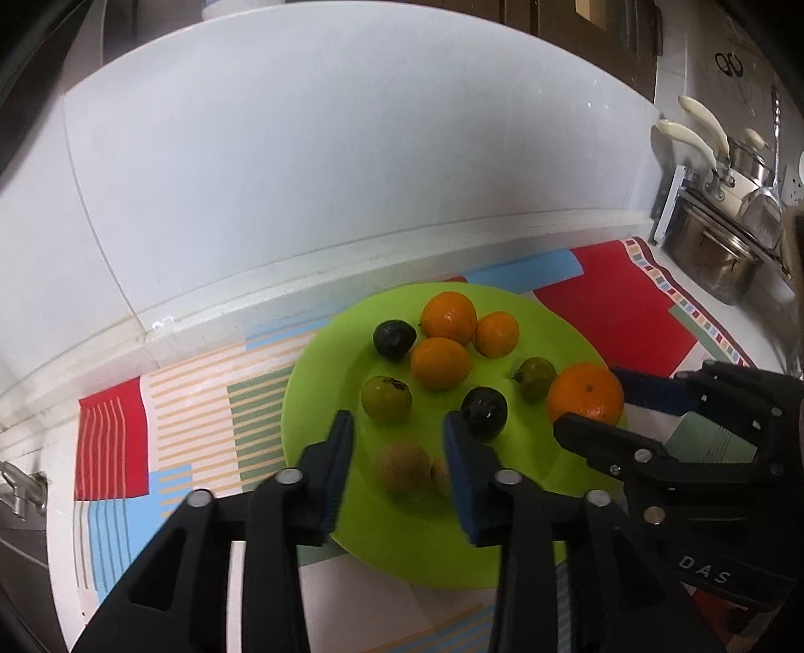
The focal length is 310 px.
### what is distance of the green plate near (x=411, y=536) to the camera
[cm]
12.6 cm

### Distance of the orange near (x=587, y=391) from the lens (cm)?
11.9 cm

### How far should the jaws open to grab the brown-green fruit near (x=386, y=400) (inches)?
1.1 in

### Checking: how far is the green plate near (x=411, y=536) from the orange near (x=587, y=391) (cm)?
10.6 cm

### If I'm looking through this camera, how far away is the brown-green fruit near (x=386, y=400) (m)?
0.168 m

